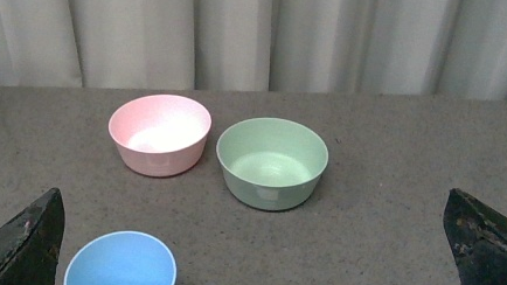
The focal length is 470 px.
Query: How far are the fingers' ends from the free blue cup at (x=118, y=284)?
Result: Roughly 309 millimetres.
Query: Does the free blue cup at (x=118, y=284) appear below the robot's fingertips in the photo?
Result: Yes.
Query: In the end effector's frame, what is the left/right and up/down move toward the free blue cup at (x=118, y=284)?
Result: 79 millimetres left, then 246 millimetres down.
